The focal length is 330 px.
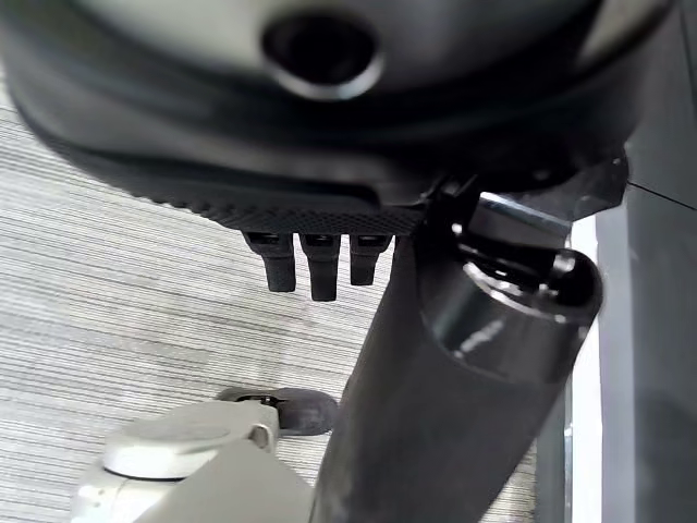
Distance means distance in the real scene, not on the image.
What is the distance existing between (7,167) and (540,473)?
98.2 cm

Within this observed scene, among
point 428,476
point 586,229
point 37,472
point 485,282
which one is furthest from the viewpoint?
point 586,229

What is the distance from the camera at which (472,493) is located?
0.288ft

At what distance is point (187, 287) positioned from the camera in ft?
1.695

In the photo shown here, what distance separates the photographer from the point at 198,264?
1.719 feet

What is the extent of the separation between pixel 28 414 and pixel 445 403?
0.637 metres

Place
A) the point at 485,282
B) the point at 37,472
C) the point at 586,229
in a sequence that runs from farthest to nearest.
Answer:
the point at 586,229, the point at 37,472, the point at 485,282

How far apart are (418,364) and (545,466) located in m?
0.656

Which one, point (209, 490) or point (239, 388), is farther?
point (239, 388)

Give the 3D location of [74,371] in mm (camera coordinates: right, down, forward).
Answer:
(-414, 137, 469)

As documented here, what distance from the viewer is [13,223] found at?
0.471 metres

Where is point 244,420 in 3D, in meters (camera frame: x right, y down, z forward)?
(-0.111, 0.134, 0.305)

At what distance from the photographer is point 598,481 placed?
20.66 inches

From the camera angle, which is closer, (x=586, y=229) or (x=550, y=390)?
(x=550, y=390)

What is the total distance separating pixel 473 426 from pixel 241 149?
0.075 metres

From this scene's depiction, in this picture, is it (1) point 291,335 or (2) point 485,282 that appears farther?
(1) point 291,335

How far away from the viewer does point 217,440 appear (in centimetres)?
22.2

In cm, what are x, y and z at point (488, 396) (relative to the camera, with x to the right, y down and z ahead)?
(2.6, 2.6, 7.1)

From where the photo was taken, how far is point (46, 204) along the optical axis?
48.5 centimetres

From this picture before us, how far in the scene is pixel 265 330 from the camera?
0.536 metres

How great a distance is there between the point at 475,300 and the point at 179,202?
6.5 centimetres

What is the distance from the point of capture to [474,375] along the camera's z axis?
7.0 centimetres

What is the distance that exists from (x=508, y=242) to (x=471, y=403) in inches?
1.41
